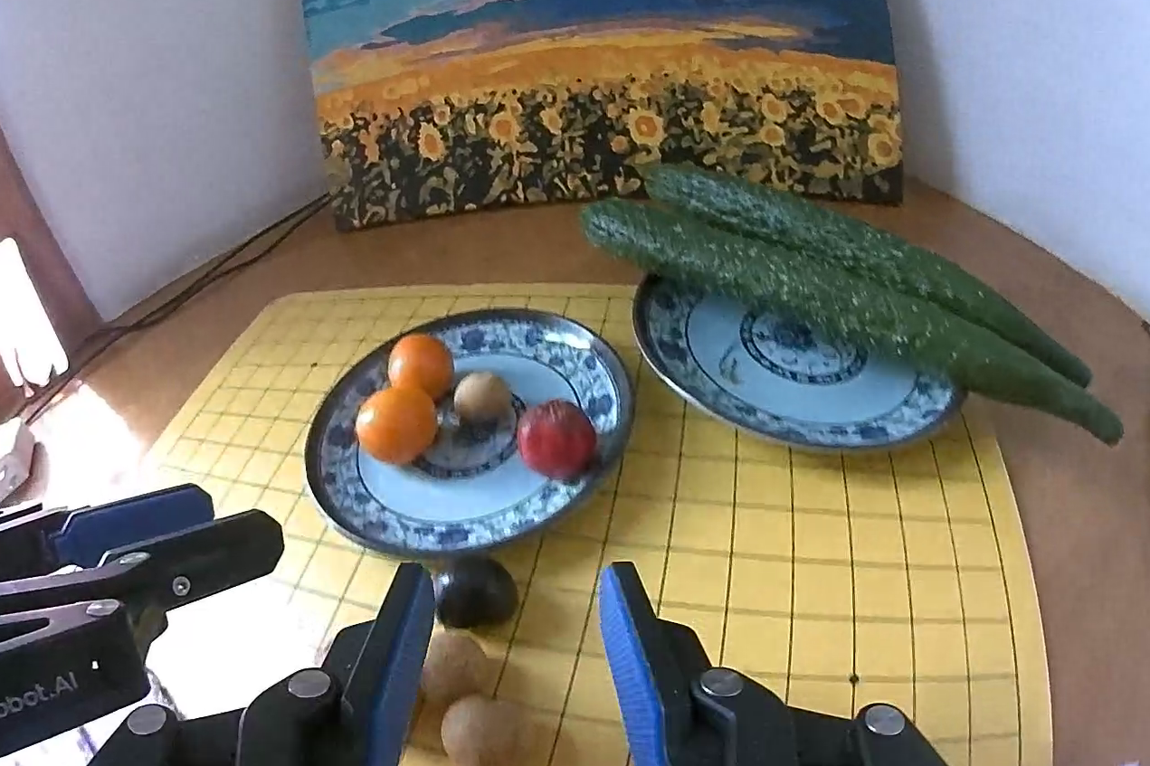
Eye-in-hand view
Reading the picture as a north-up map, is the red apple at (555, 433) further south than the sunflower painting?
yes
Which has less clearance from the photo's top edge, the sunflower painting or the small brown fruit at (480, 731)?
the sunflower painting
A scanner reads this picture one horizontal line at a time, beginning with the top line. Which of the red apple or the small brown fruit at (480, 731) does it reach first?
the red apple
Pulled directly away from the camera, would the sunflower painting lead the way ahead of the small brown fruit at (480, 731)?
yes
